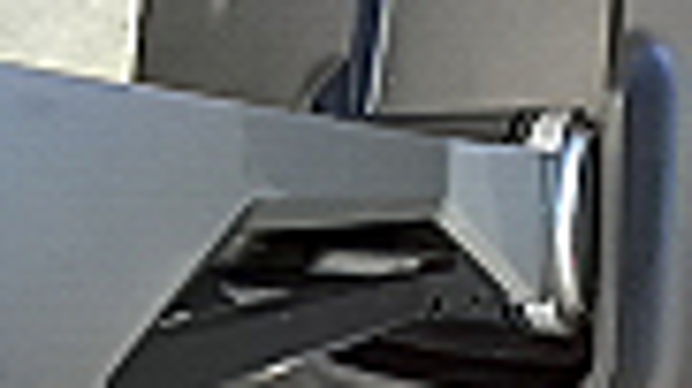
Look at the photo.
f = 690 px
Is the surface at x=657, y=209 set back farther from the camera than the surface at x=292, y=57? Yes or no?
Answer: No
Compute the depth of the surface at x=277, y=95 in camera coordinates.
Answer: 0.538 m
The surface at x=87, y=224 is how far from the camera?
Answer: 0.127 m
Of the surface at x=125, y=163 and the surface at x=338, y=330, which one is farther from the camera?
Answer: The surface at x=338, y=330
What is the direct line distance between the surface at x=338, y=330 and the surface at x=87, y=224?
Answer: 0.118 m
From the camera, how far is the surface at x=216, y=361?
Answer: 0.174 m
